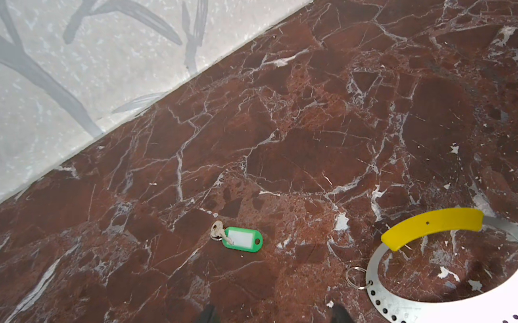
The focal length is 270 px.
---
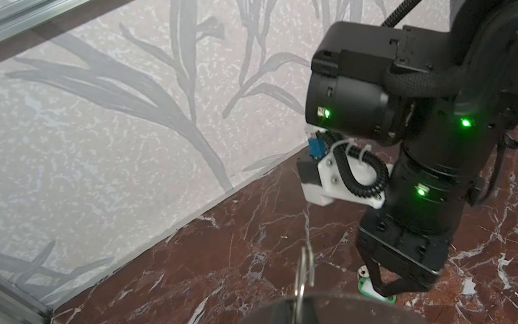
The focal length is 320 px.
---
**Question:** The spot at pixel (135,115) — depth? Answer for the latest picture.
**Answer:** Around 55.1 cm

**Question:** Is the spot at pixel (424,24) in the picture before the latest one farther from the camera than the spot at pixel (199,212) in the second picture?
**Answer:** No

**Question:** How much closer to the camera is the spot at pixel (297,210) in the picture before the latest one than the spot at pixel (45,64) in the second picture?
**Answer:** 17.2 cm

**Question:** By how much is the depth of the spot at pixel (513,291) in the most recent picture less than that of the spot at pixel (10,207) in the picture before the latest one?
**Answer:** 10.2 cm

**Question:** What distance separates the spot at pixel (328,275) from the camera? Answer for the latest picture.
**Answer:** Around 43.4 cm

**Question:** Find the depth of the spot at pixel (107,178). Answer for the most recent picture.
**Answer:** Around 58.1 cm

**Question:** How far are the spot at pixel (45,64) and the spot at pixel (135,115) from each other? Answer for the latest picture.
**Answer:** Around 13.4 cm

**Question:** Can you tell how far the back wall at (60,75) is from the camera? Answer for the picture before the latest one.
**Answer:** Around 42.9 cm

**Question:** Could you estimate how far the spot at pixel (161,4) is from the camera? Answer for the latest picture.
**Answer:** Around 48.8 cm

